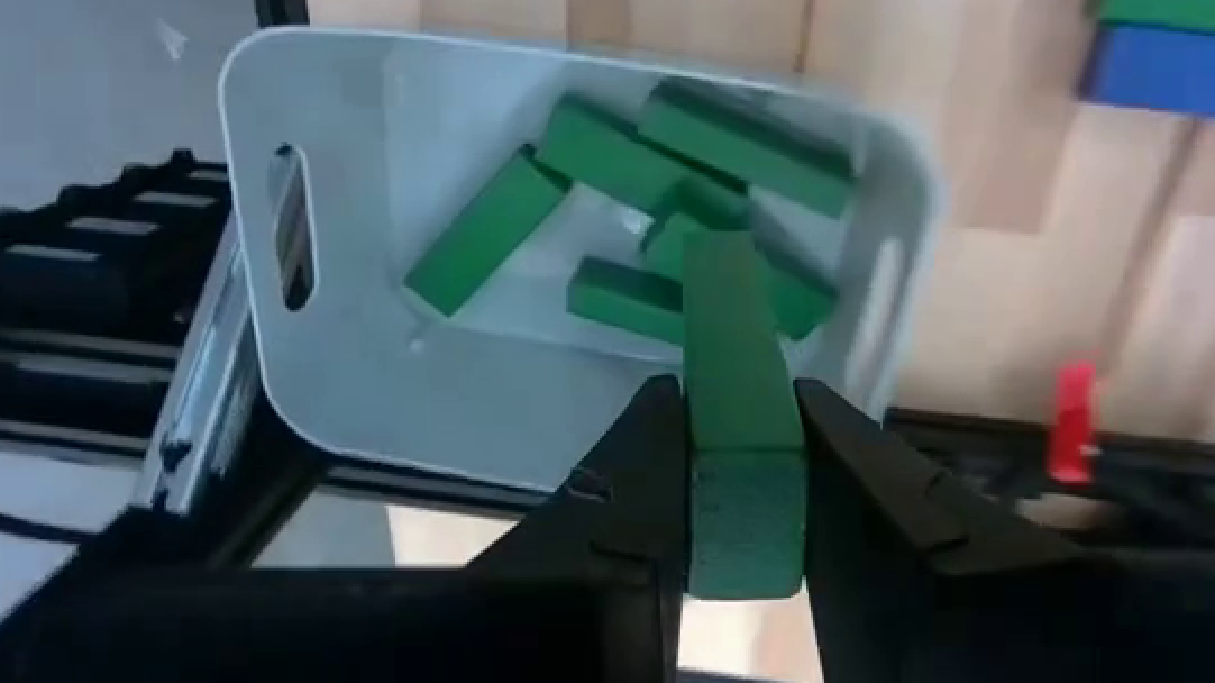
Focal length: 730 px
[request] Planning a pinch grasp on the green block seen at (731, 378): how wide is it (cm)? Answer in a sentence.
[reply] The width of the green block seen at (731, 378) is 1.3 cm.
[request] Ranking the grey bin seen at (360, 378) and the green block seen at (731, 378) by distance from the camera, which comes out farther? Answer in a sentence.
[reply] In this photo, of the grey bin seen at (360, 378) and the green block seen at (731, 378), the more distant one is the grey bin.
